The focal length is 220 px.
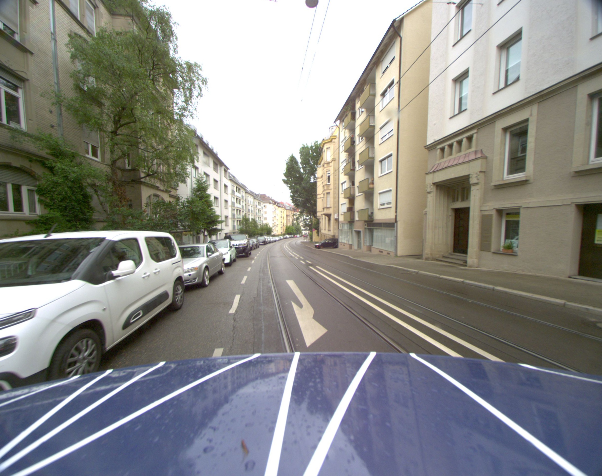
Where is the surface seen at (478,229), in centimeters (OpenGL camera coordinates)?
(759, 33, -974)

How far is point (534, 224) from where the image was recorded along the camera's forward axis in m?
7.87

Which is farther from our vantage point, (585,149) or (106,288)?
(585,149)

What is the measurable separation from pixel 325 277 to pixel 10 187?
12.5 metres

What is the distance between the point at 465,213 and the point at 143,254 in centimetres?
1366

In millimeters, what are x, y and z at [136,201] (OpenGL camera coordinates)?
(-10807, 2362, -14612)

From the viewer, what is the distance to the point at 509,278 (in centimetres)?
810

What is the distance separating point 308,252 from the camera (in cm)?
2368

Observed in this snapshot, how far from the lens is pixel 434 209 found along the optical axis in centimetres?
1224

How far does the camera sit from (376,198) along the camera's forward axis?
19275 millimetres

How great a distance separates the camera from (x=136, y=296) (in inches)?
135

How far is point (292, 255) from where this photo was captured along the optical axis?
63.8 ft

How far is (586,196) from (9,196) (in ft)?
70.7

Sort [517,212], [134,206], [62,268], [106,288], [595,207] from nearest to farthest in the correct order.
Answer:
[106,288] → [62,268] → [595,207] → [517,212] → [134,206]

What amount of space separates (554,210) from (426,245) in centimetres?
582

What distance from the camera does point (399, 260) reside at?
1457 cm

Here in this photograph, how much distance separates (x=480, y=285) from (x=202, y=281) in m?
8.62

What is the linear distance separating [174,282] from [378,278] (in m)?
7.10

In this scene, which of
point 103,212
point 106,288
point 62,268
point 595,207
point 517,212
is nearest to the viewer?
point 106,288

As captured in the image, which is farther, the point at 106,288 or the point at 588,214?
the point at 588,214

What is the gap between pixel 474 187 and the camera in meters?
9.78

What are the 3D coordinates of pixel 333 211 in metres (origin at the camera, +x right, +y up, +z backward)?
(4.86, 3.89, -33.58)

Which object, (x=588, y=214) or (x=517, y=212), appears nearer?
(x=588, y=214)
